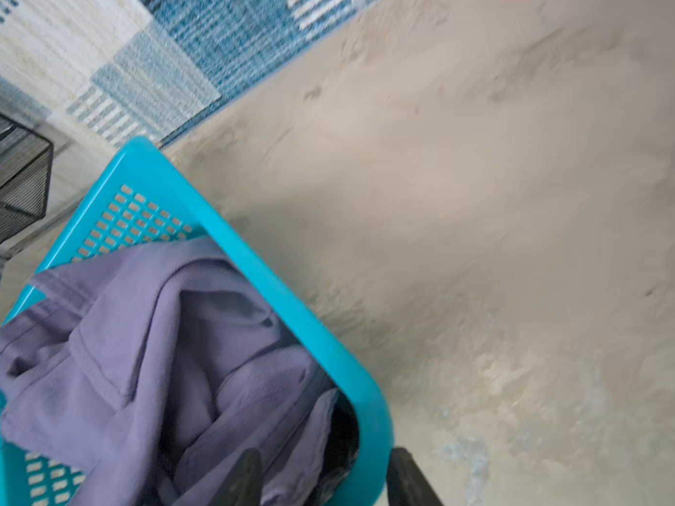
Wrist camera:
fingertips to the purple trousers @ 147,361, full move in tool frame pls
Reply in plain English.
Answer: It's 11.1 centimetres to the left, 4.2 centimetres down and 9.8 centimetres forward.
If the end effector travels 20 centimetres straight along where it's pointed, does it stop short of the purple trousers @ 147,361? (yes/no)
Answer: No
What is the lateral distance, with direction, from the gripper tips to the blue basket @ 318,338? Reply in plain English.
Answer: Around 0.4 centimetres to the left.
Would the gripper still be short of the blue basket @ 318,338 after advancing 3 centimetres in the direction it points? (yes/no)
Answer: Yes
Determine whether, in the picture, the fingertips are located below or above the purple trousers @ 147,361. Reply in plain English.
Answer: The fingertips appear below the purple trousers @ 147,361 in the picture.
